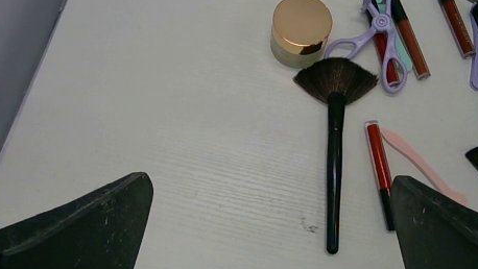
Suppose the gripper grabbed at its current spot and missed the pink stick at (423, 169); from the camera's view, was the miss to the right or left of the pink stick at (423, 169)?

left

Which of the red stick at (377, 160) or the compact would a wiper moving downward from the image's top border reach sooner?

the compact

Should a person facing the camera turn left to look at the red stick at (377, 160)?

yes

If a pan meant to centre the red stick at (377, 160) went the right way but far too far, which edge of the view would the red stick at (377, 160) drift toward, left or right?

left

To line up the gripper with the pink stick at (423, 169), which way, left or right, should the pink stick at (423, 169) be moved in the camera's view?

left

